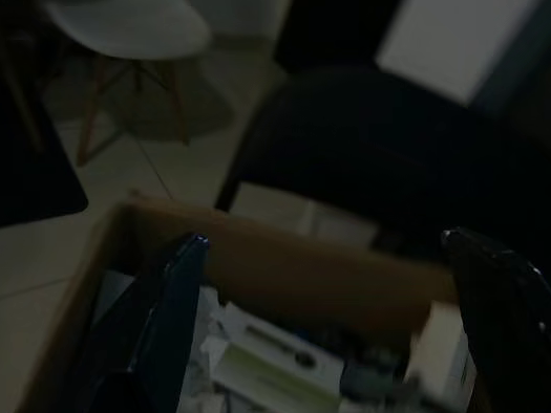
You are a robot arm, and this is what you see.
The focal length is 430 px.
Prompt: Given pixel x=425, y=57 and pixel x=228, y=370, return the one closer to the camera. Answer in a sentence.
Response: Pixel x=228, y=370 is closest.

Prompt: How far is pixel x=237, y=385 from where the picture was taken, in centimetres? Tell me briefly.
Response: Close to 40.9 centimetres.

Prompt: What's the camera depth reading for pixel x=391, y=45, in centimetres? Tell me briefly.
Response: 58.8 centimetres, roughly.

Prompt: Could you figure out which of pixel x=439, y=50 and pixel x=160, y=256 is farther away? Answer in a sentence.
Response: I think pixel x=439, y=50.

Prompt: How far away does pixel x=166, y=277 sit from the point where this was shot, in centimetres? Tell me briefly.
Response: Looks like 8.4 centimetres.

Prompt: How distant is pixel x=166, y=277 from pixel x=391, y=45, in centimetres? Tell me briefly.
Response: Around 58.8 centimetres.

Prompt: Pixel x=160, y=256 from pixel x=228, y=370, distance, in centimetres? Answer in a sentence.
Response: It comes to 35.2 centimetres.

